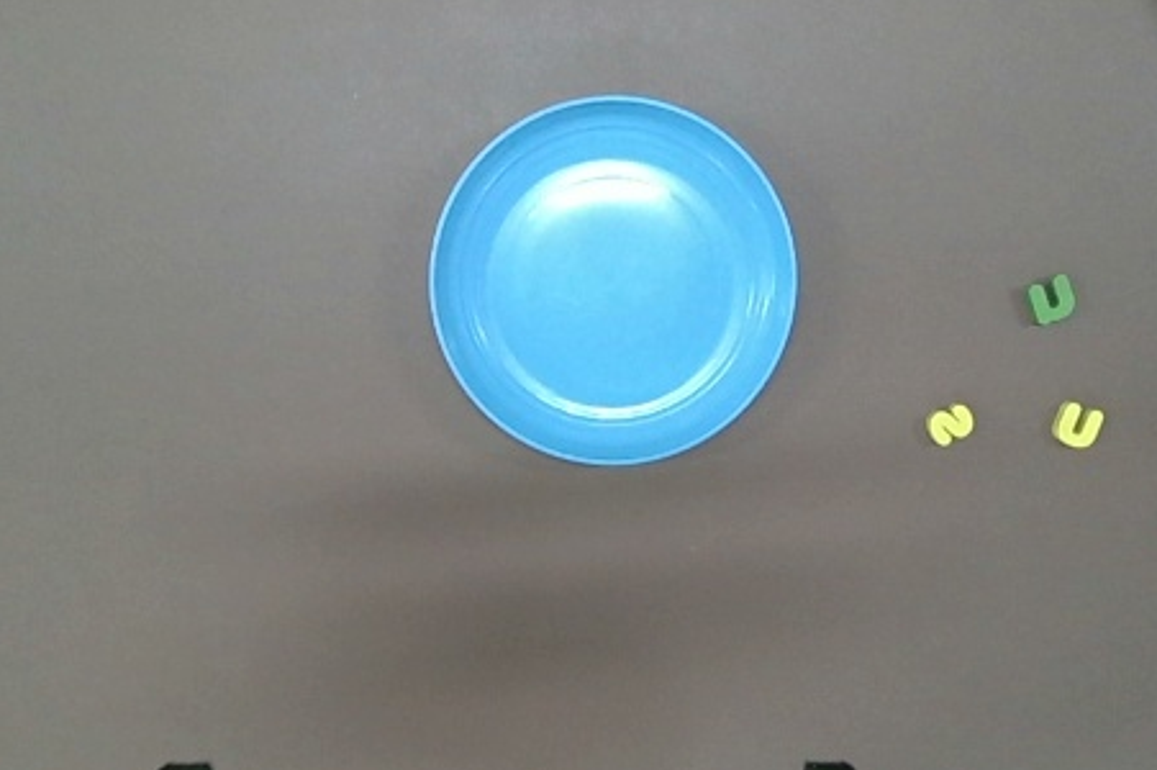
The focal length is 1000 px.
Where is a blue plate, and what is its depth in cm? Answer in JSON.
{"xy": [614, 245], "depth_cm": 54.9}
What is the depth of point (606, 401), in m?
0.563
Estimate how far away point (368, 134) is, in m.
0.544
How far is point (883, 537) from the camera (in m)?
0.584
